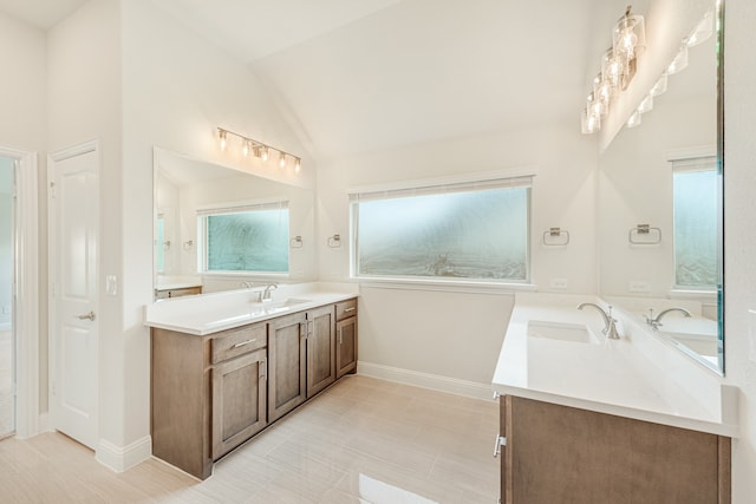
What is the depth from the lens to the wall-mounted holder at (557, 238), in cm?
264.2
